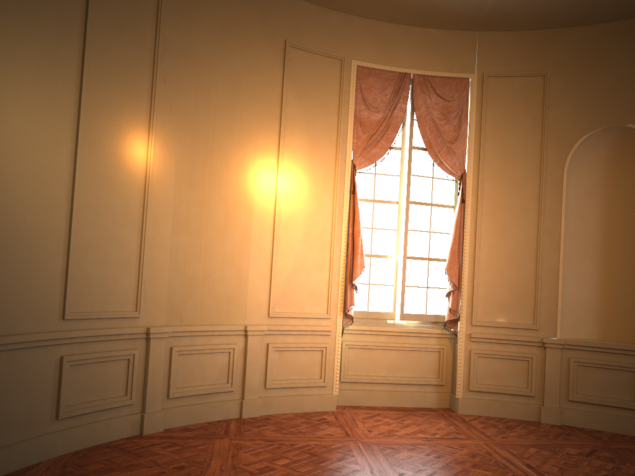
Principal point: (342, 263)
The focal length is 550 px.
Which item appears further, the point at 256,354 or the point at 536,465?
the point at 256,354

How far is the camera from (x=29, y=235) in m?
3.64

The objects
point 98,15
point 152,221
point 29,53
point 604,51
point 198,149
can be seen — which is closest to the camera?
point 29,53

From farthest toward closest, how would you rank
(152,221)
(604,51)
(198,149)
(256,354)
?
1. (604,51)
2. (256,354)
3. (198,149)
4. (152,221)

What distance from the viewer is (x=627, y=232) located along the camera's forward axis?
5.99 meters

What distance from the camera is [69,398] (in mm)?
4009

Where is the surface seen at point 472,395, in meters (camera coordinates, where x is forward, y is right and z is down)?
(6.00, 1.41, 1.45)

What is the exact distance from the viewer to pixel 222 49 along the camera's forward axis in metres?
5.16

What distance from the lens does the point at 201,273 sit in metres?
5.03

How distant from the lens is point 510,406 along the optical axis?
5897 mm

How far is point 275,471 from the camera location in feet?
12.6

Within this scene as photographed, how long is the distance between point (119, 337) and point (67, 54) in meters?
2.13

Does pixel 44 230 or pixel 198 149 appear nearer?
pixel 44 230

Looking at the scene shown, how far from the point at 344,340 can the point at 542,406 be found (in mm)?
2204

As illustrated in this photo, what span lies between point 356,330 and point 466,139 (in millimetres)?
2470

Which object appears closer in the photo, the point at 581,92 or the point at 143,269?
the point at 143,269

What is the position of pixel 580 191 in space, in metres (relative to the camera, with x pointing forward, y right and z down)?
(6.12, 2.64, -0.80)

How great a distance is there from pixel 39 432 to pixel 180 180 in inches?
89.4

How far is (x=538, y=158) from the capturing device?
5991mm

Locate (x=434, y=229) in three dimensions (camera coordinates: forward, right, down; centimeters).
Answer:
(626, 104, -39)

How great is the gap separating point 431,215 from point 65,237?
12.5 feet

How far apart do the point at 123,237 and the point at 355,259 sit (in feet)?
7.68

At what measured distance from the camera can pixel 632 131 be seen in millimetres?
5715
